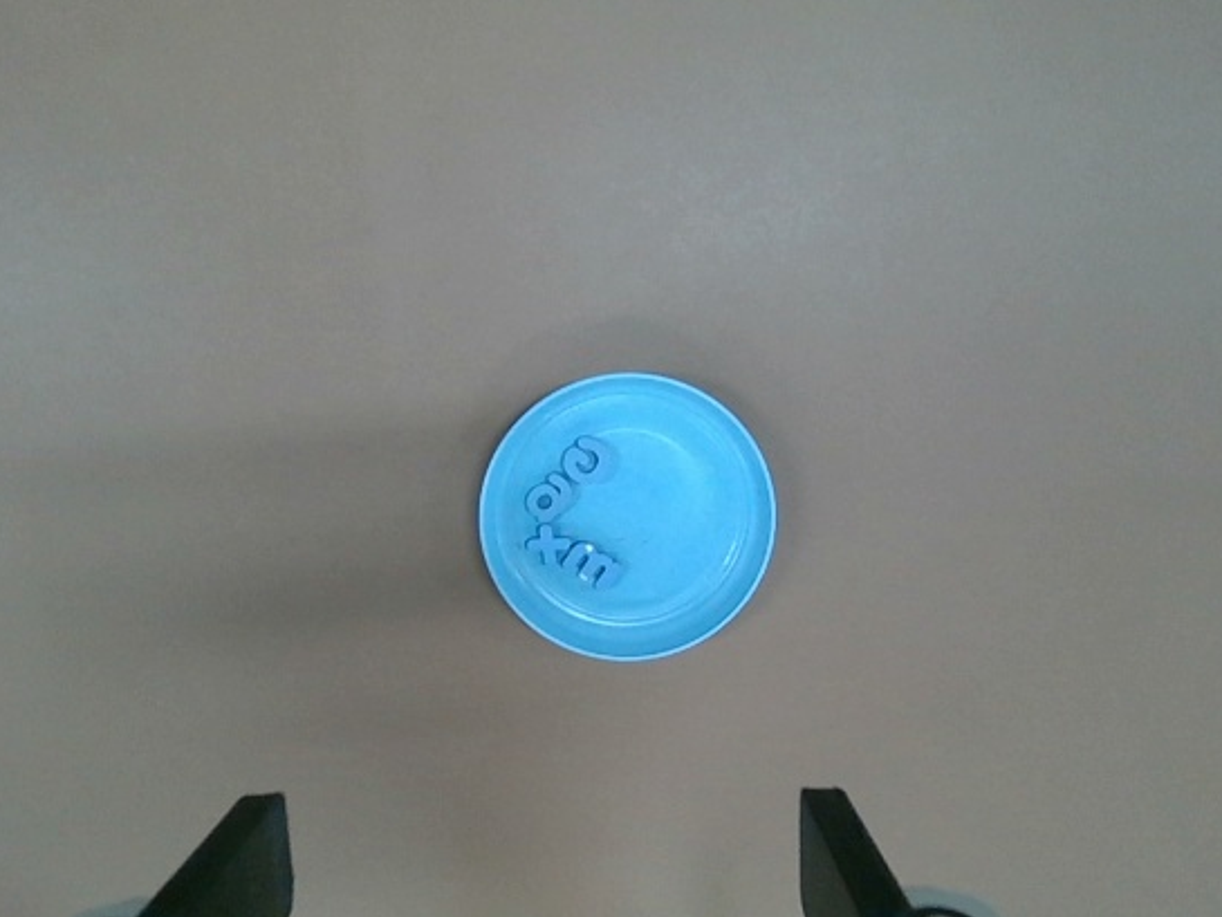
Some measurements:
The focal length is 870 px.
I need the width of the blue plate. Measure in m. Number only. 0.196
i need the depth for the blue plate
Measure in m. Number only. 0.595
